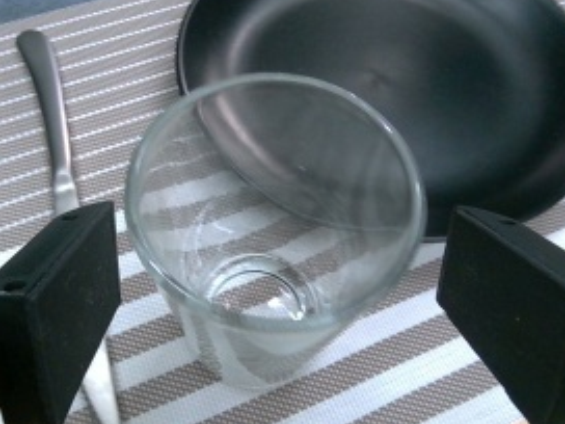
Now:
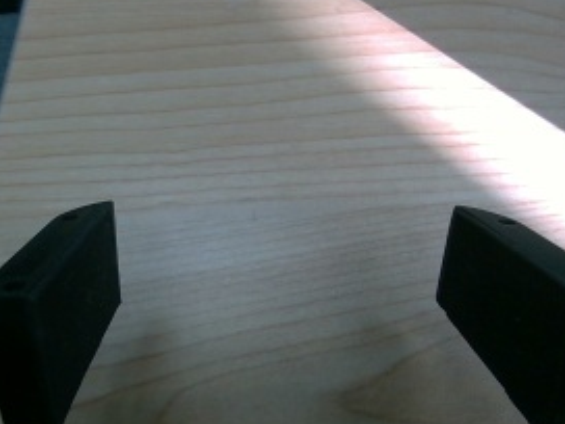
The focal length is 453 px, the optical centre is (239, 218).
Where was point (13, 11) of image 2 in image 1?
out of view
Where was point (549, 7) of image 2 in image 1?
out of view
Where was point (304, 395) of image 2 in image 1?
out of view
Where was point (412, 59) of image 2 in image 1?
out of view
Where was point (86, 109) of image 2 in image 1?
out of view
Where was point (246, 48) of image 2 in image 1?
out of view
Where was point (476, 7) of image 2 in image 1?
out of view
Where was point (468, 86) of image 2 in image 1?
out of view
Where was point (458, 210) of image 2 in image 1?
on the gripper
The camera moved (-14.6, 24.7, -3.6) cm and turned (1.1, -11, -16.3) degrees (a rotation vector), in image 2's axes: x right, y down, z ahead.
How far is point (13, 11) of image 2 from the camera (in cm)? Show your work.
Match in image 1: out of view, so can't triangulate
Estimated depth ≈ 116.5 cm
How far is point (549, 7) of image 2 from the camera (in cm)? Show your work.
Match in image 1: out of view, so can't triangulate
Estimated depth ≈ 16.6 cm
